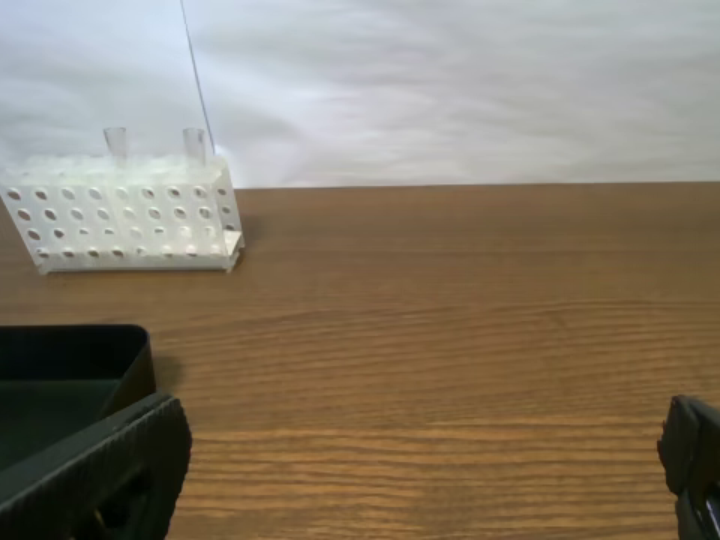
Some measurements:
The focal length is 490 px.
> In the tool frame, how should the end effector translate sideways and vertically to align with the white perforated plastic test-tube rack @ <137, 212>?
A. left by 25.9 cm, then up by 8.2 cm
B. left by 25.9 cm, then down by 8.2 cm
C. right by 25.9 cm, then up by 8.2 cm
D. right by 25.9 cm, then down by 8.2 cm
B
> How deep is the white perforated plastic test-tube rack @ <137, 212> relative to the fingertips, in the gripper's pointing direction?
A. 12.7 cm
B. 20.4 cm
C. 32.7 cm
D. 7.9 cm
C
